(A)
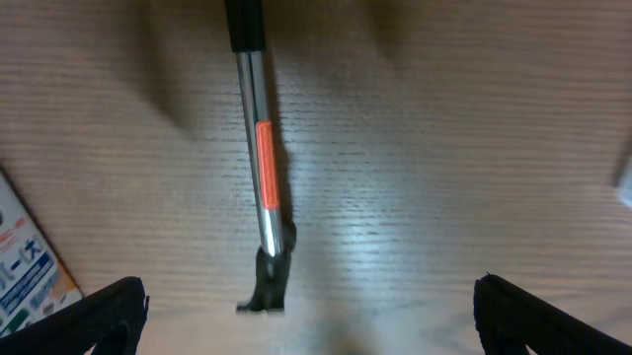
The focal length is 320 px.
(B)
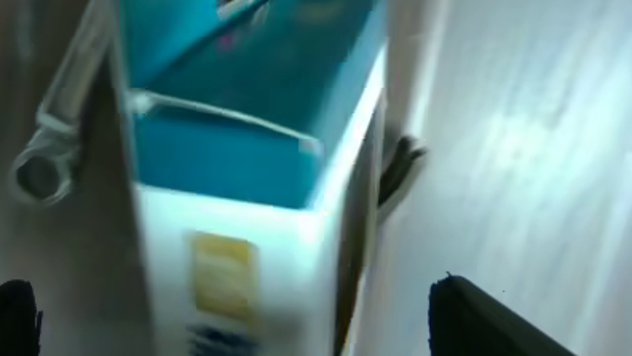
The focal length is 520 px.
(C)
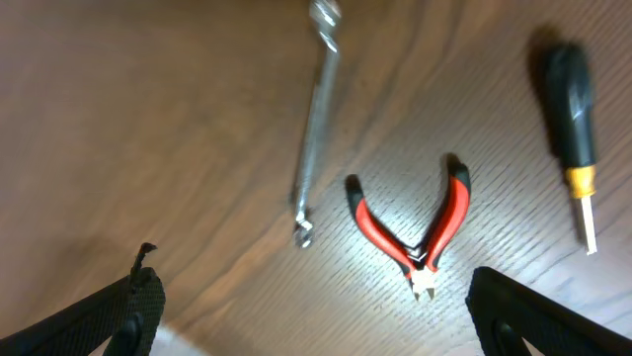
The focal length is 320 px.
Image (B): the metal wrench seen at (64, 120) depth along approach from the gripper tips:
7.7cm
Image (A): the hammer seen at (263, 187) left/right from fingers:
Left: 2.0cm
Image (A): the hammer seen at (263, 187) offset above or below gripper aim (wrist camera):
Up: 1.5cm
